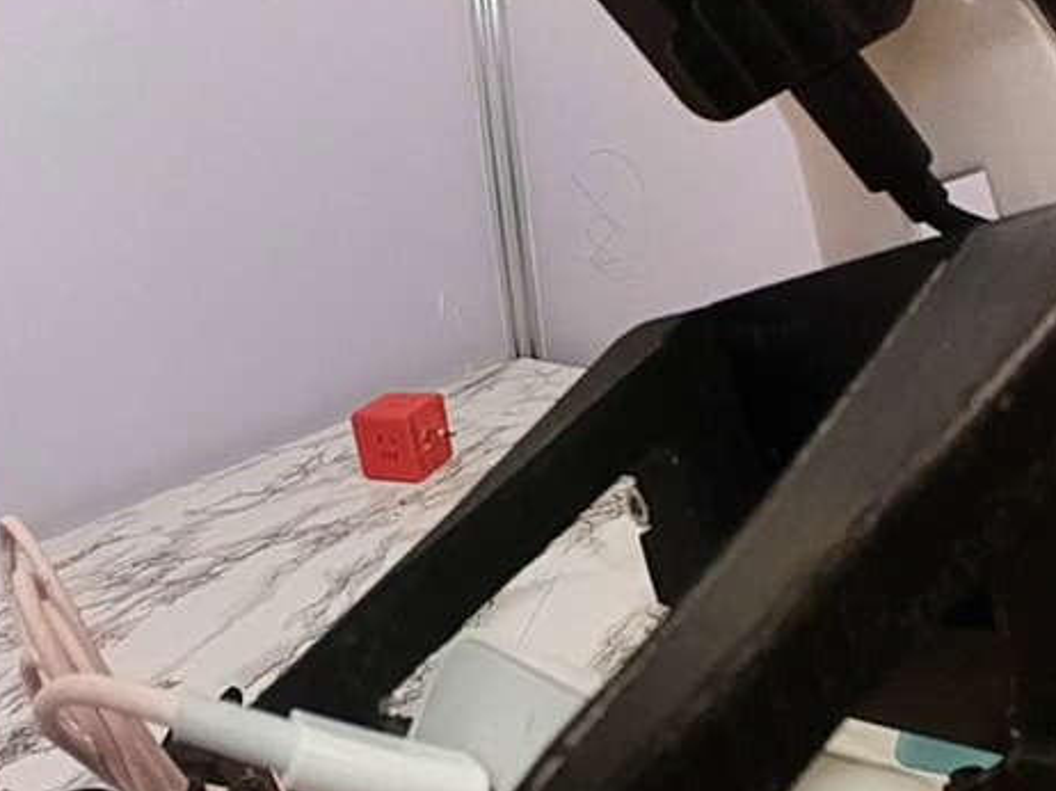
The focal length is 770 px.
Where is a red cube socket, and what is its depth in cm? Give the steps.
Location: (403, 440)
Endpoints: (357, 437), (451, 437)
Size in the image = 451 − 357 = 94 px
Real size ≈ 8.0 cm
Distance from the camera = focal length × real size ÷ size in the image = 770 × 8.0 ÷ 94 = 65.5 cm
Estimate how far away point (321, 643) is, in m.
0.078
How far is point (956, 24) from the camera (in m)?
0.083
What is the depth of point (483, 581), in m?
0.087
